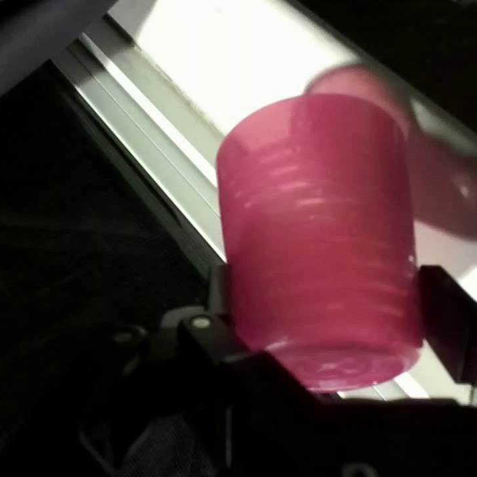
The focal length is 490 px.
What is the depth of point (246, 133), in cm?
16.3
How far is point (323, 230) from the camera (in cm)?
14.2
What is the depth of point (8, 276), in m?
0.317
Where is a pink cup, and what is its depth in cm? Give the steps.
Position in the image: (313, 183)
Edges: (226, 250), (412, 235)
Size in the image = sqrt((412 - 226)**2 + (250 - 235)**2) = 187 px
Actual size ~ 6.0 cm
Distance = focal length * actual size / size in the image = 490 * 6.0 / 187 = 15.7 cm
